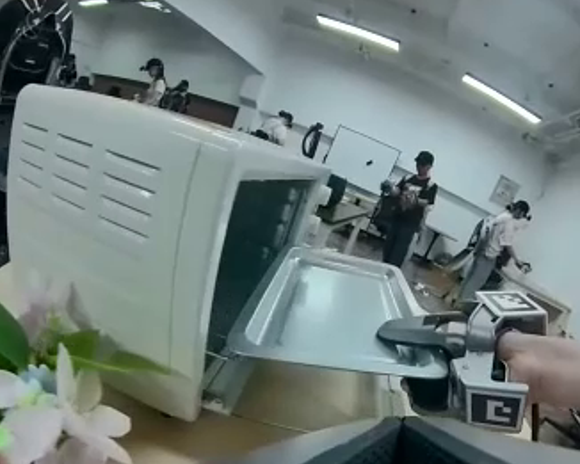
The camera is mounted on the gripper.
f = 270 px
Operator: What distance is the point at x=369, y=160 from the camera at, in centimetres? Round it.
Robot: That's 466 centimetres.
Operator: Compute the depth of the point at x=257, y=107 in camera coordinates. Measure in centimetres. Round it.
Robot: Maybe 537 centimetres.
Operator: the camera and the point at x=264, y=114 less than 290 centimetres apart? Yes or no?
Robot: no
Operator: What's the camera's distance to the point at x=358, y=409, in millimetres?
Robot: Somewhere near 302 millimetres.
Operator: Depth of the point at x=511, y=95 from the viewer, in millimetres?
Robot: About 3058 millimetres.
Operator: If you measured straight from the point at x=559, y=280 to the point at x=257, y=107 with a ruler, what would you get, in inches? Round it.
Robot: ~232 inches
